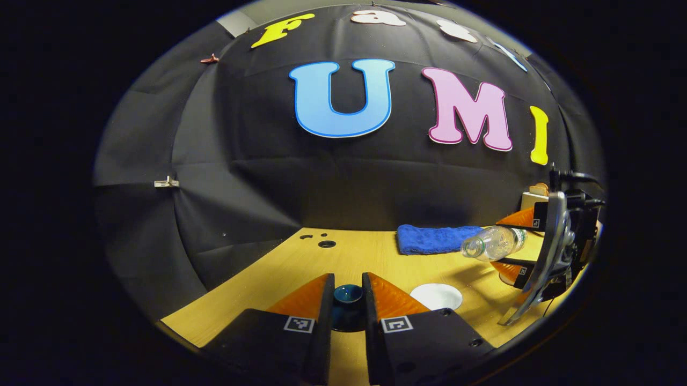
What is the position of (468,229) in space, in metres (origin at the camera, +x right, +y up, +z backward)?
(0.429, -0.133, -0.457)

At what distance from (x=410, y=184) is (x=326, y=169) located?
26.1cm

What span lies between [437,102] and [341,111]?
29.7 centimetres

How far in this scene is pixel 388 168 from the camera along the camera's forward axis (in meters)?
0.475

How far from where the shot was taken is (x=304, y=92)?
0.416 meters

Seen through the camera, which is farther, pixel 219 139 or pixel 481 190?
pixel 219 139

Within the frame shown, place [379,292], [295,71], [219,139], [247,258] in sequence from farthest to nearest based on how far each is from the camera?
[247,258] → [219,139] → [295,71] → [379,292]

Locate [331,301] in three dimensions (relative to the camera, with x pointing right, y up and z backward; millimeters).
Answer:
(-8, -85, -98)

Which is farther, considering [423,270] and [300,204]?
[300,204]

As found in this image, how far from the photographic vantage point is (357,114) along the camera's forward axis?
1.403 feet

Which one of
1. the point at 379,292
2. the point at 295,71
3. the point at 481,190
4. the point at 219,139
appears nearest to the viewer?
the point at 379,292

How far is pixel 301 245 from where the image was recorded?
1.625 feet

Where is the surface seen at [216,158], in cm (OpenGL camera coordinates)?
(-47.4, 15.2, -49.0)

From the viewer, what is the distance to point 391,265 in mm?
357

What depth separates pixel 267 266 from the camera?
34.0 centimetres

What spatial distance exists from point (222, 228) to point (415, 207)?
27.33 inches

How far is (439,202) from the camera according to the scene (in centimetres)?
48.7

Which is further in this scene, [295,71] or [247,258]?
[247,258]

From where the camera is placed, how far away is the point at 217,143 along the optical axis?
1.575ft

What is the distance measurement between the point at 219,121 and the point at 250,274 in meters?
0.600

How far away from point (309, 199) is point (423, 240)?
39.7 cm

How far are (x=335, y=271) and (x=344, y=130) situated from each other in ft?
1.341

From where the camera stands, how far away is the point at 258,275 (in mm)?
291
